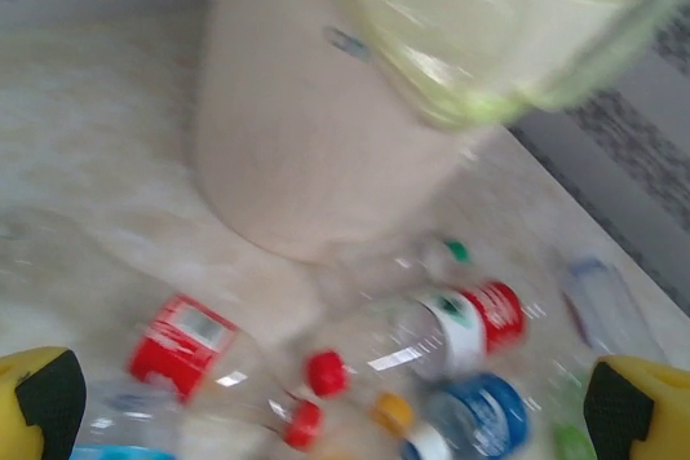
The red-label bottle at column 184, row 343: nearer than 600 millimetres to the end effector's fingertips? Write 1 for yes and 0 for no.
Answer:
1
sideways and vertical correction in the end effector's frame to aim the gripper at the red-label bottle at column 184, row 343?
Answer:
92 millimetres left; 148 millimetres down
